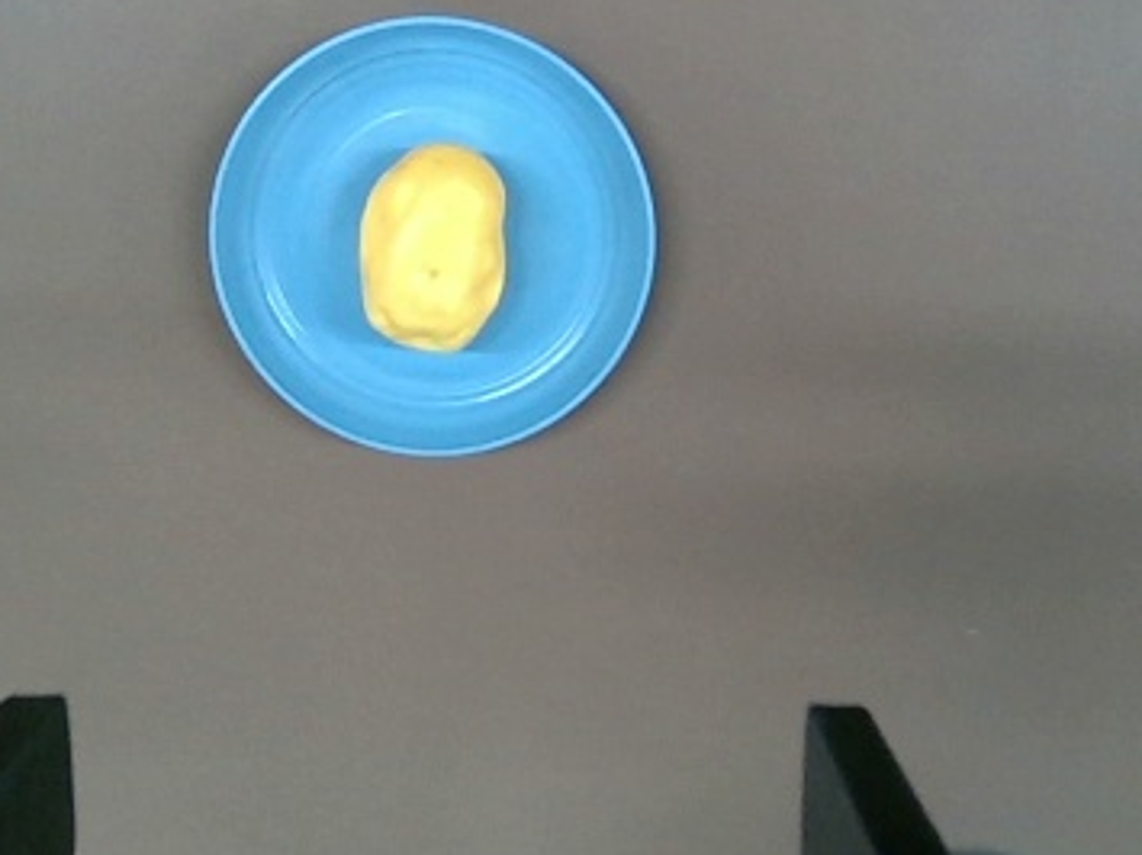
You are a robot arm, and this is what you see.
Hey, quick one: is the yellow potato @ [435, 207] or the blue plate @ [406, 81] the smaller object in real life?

The yellow potato.

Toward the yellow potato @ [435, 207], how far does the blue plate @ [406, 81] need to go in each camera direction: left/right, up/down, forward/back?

Right by 0.016 meters / down by 0.058 meters / back by 0.035 meters.

